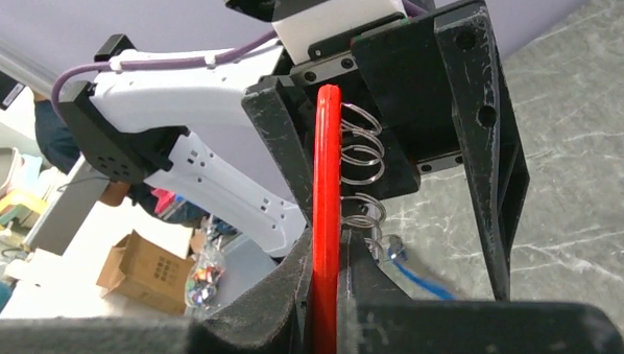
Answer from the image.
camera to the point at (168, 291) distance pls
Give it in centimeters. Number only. 281.8
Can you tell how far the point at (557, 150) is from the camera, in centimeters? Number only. 53.4
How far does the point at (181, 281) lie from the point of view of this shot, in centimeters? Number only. 292.5
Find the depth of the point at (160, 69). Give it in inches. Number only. 15.9
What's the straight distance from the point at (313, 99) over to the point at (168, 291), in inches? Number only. 111.2
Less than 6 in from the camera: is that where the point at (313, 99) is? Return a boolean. False
